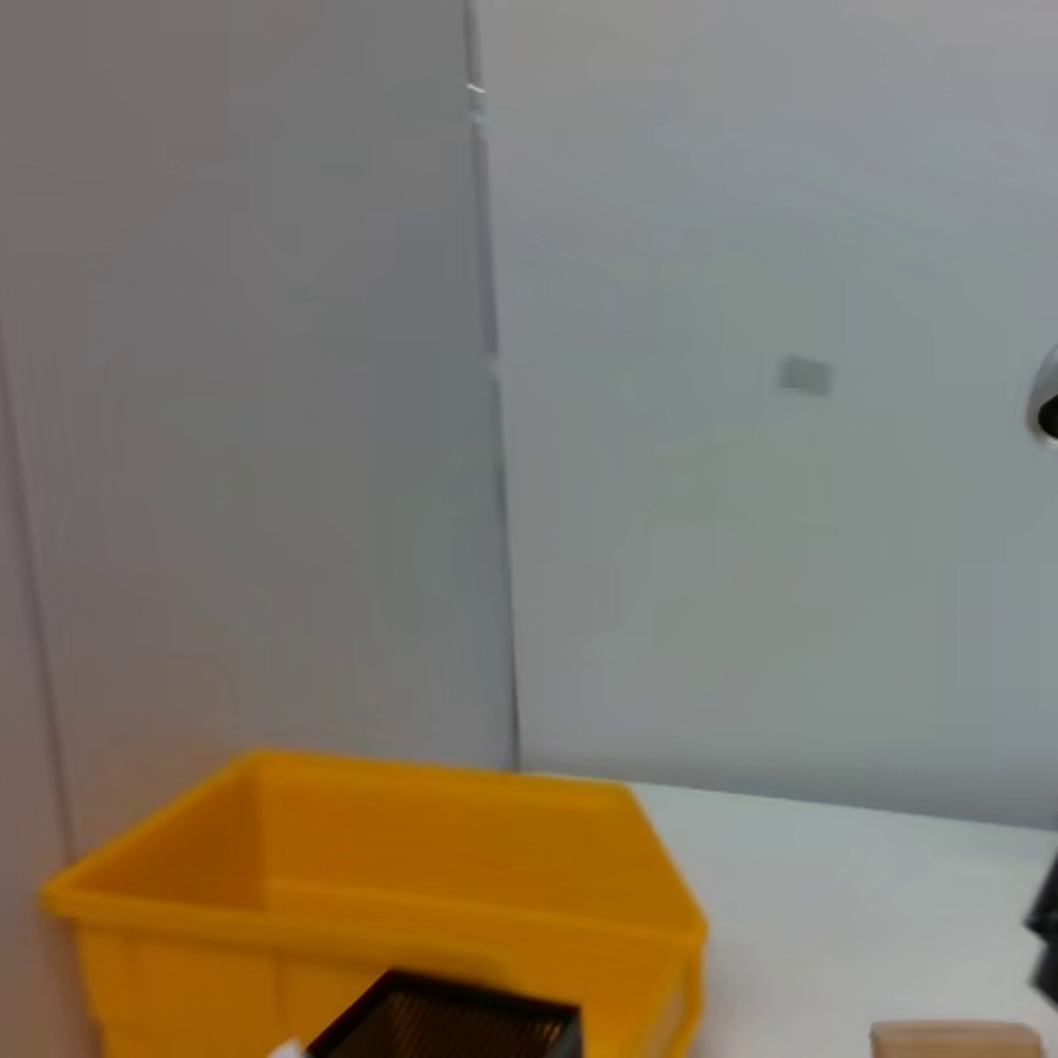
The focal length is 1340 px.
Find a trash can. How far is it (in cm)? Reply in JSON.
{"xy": [391, 904], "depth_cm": 60.5}
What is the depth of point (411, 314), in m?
0.75
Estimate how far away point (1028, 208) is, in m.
0.74
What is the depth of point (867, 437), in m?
0.80
